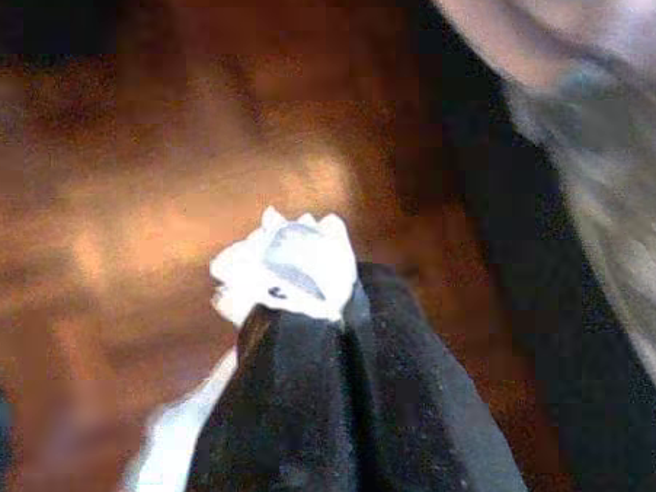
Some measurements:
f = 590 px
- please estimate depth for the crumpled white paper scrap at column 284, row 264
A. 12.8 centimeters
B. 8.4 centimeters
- B.
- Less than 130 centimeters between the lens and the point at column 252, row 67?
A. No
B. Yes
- B.
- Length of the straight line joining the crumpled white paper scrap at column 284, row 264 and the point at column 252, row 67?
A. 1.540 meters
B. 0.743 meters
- B.
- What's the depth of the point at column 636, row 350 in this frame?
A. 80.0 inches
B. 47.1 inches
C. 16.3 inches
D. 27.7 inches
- C.
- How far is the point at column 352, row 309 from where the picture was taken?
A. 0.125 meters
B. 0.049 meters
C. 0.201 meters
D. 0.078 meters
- D.
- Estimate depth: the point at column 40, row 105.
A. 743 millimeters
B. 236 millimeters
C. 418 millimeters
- A.
